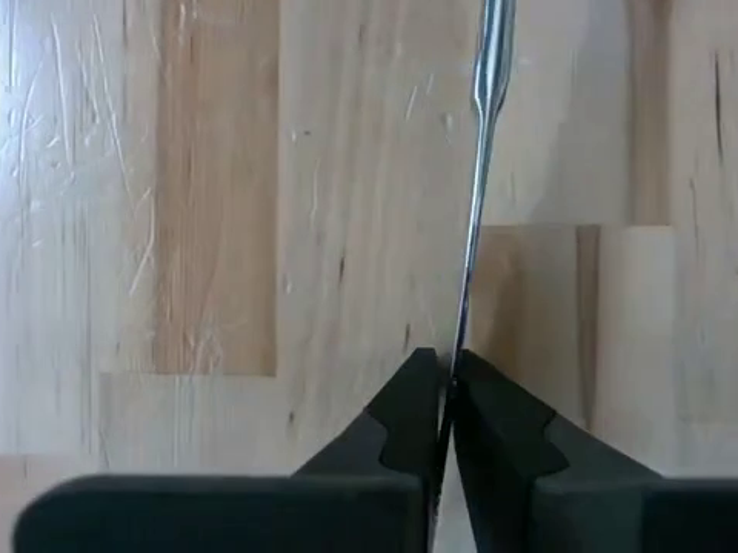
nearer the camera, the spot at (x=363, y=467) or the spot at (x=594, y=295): the spot at (x=363, y=467)
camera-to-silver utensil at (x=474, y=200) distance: 4.2 inches
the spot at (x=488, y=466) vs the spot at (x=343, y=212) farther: the spot at (x=343, y=212)
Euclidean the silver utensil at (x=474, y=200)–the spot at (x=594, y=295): 1.3 inches
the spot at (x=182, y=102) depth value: 4.6 inches
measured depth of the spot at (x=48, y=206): 4.8 inches
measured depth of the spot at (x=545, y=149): 4.2 inches
